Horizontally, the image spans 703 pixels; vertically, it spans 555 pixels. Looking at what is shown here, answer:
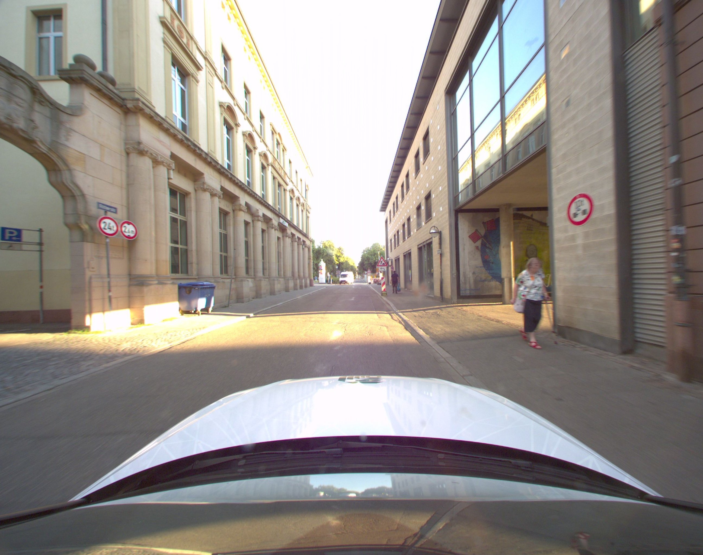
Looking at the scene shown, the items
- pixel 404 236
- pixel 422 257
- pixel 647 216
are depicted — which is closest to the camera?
pixel 647 216

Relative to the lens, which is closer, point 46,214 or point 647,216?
point 647,216

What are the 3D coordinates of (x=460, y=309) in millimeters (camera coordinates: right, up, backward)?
(4079, -1279, -10266)

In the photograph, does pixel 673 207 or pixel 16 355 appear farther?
pixel 16 355

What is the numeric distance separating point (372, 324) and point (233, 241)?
1173 centimetres

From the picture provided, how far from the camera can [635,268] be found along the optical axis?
410 centimetres

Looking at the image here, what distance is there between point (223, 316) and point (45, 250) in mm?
5802

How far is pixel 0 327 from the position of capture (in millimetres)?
8431

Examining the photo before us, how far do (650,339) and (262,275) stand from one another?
755 inches

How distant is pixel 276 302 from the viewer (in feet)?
56.0

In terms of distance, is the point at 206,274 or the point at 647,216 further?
the point at 206,274

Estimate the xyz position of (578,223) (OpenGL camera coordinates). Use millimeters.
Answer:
(4099, 949, -4852)

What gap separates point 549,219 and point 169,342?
9611 millimetres

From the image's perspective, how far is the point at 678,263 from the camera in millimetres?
3289

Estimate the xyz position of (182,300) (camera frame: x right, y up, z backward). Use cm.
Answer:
(-702, -96, -1063)

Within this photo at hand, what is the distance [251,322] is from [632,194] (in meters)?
10.5

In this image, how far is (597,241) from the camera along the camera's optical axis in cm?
452

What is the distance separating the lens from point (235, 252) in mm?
16103

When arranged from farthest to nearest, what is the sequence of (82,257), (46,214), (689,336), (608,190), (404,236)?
(404,236), (46,214), (82,257), (608,190), (689,336)

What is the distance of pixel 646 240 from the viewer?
3982 mm

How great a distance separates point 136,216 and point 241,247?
24.7ft

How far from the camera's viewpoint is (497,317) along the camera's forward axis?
26.7ft

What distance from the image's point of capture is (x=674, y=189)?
3375 mm
